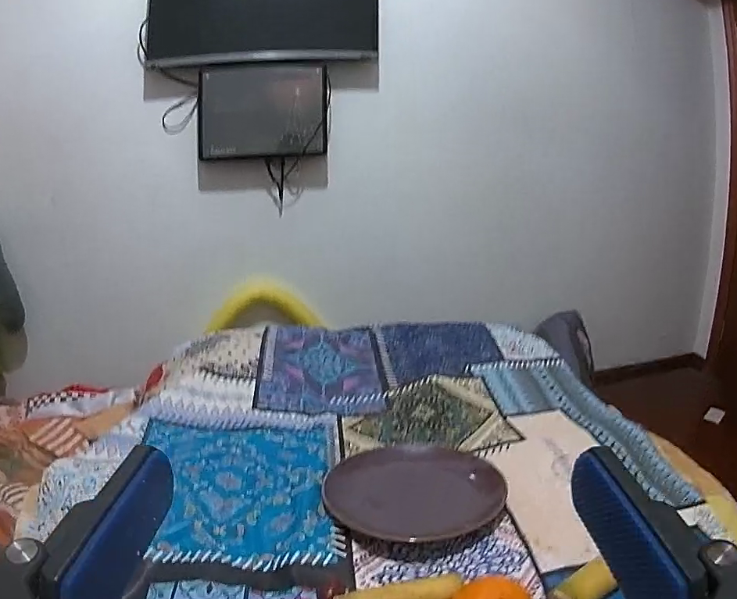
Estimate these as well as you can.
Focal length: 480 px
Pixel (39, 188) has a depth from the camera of 1.29 meters.
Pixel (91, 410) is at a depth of 0.85 meters.
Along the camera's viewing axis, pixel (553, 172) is 1.64 meters out.
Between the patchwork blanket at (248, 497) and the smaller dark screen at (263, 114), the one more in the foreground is the patchwork blanket.
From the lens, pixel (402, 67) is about 1.44 meters away.
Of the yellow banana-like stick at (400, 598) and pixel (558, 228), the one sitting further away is pixel (558, 228).
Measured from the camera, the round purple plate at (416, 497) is 0.48 meters away.
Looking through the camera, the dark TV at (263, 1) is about 1.24 meters away.
